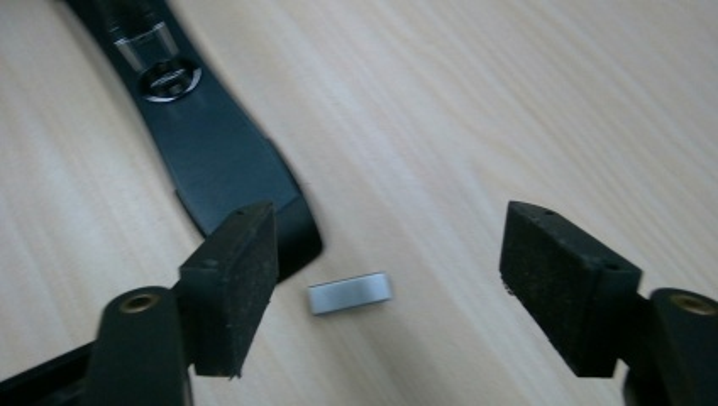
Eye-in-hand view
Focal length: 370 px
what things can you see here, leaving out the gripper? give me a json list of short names ["black stapler", "silver staple strip", "light wooden table"]
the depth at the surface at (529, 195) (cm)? Looks like 19.5cm.
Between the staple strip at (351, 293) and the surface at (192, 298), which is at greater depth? The staple strip at (351, 293), by depth.
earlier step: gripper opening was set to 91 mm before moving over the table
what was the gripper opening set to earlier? 91 mm
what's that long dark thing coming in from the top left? it looks like a black stapler.
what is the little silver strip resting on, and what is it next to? it's on the light wood surface, next to the end of the black stapler-like object.
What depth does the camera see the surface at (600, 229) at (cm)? 19.4cm from the camera.
